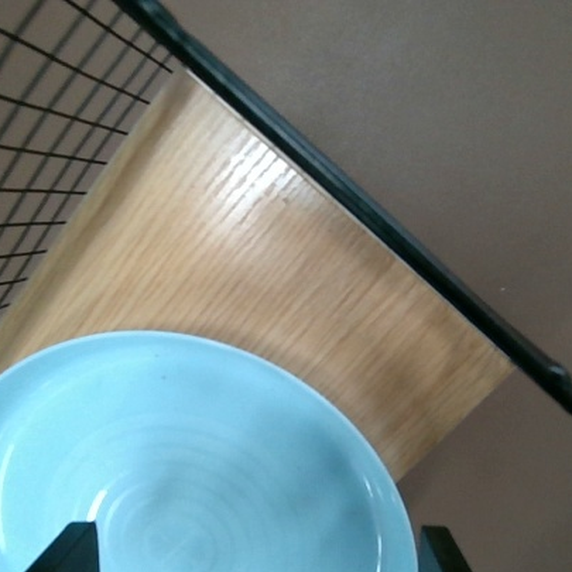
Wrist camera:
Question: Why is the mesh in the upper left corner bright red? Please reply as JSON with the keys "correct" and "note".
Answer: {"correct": false, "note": "The mesh in the upper left corner is black, not red."}

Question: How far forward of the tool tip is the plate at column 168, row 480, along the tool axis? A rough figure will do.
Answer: Approx. 45 mm.

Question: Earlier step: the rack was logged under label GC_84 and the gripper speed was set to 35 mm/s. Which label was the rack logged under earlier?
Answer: GC_84

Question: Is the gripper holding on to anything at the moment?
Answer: It doesn't appear to be gripping anything, though its dark fingertips are at the bottom edge, close to or over the light blue plate.

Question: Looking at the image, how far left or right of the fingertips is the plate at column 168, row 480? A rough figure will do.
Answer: Probably 39 mm left.

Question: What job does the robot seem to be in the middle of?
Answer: Probably picking up or placing a plate

